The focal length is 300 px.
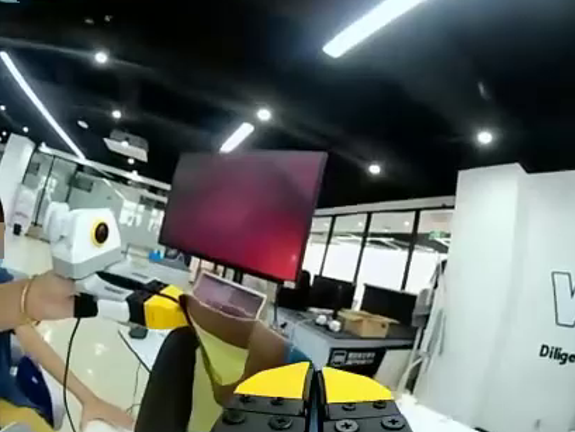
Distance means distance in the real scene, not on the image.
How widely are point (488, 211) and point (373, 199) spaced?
2.512 metres

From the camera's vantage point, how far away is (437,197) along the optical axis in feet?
12.159

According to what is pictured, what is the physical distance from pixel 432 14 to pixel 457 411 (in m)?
3.141

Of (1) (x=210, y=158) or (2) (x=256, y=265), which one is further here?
(1) (x=210, y=158)

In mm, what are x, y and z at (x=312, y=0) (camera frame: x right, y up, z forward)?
(149, 1516, 1689)

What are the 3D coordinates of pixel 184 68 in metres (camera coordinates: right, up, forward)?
(-1.105, 1.577, 2.767)

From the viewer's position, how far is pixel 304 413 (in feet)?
0.234

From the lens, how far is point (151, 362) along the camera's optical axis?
0.679 metres

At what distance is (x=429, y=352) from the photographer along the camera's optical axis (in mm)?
2274

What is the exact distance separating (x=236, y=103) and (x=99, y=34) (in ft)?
6.123

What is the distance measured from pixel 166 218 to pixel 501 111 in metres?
2.697

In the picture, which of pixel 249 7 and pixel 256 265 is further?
pixel 249 7

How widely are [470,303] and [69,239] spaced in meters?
2.767

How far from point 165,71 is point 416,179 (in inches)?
133.89

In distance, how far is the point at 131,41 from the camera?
240.1cm

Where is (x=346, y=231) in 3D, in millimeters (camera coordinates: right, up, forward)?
(1041, -271, 5187)

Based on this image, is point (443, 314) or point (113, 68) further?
point (113, 68)

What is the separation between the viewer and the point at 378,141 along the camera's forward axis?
3.219 metres

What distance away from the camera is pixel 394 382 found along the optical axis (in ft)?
7.808

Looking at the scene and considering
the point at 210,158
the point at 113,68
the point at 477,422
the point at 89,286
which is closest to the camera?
the point at 89,286

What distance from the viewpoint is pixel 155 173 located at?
560.1cm

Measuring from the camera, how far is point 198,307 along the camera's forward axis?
9.45 inches

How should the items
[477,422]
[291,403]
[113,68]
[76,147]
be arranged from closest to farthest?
[291,403] → [477,422] → [113,68] → [76,147]
